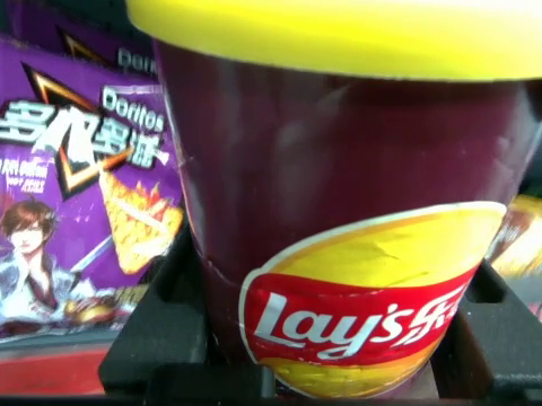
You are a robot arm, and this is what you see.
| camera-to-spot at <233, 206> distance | 2.3 inches |
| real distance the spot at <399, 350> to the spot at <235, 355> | 1.4 inches |
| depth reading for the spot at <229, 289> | 2.8 inches |
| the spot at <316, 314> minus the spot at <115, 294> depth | -9.1 inches |
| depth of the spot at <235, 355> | 3.2 inches |
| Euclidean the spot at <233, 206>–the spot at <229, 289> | 0.8 inches |
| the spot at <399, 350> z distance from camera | 2.8 inches |
